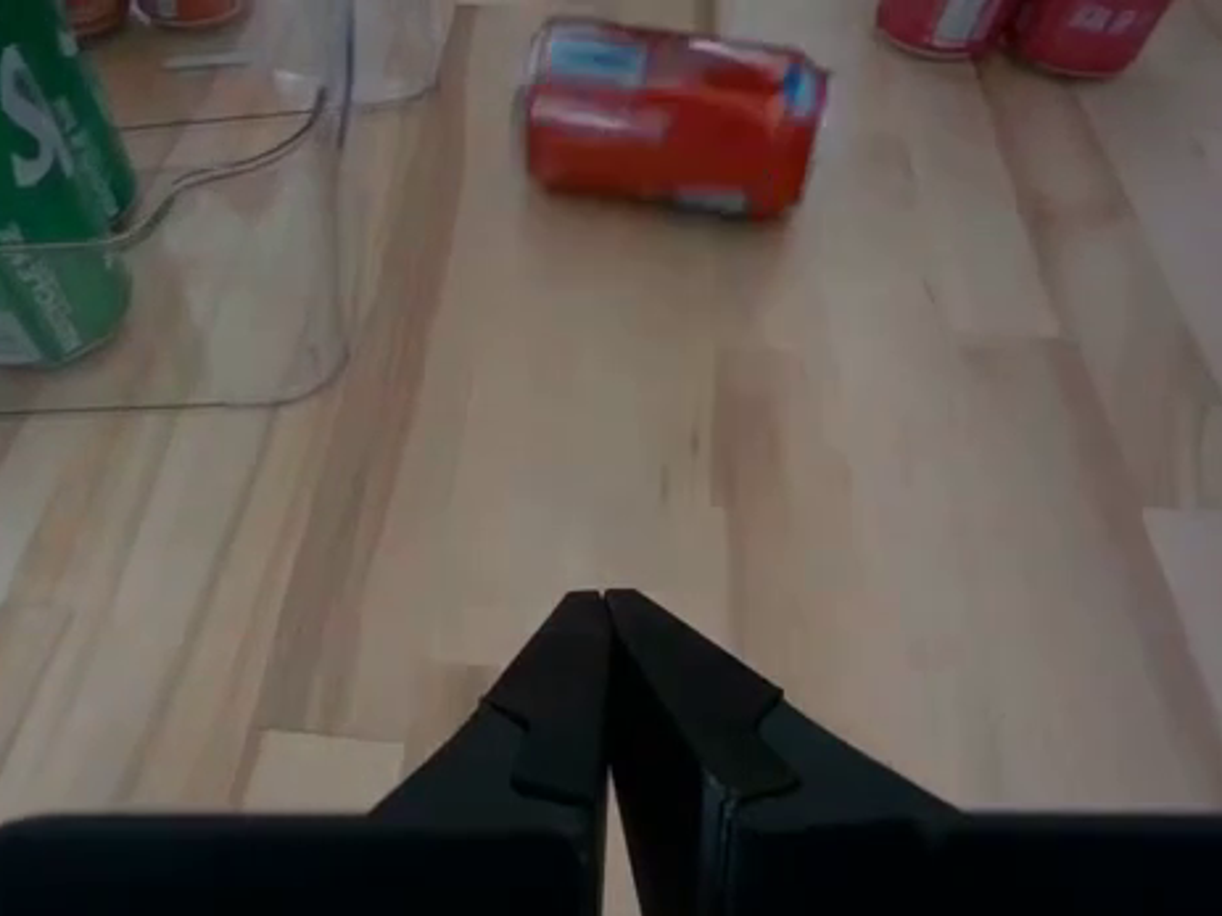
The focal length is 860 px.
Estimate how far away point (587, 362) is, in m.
0.327
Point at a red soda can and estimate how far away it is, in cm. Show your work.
Location: (671, 117)
Edges: (522, 96), (814, 139)
Size in the image = sqrt((814 - 522)^2 + (139 - 96)^2) = 295 px
True size: about 12.0 cm
Depth = focal length * true size / size in the image = 860 * 12.0 / 295 = 35.0 cm
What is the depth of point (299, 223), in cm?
37.5
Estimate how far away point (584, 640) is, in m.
0.089
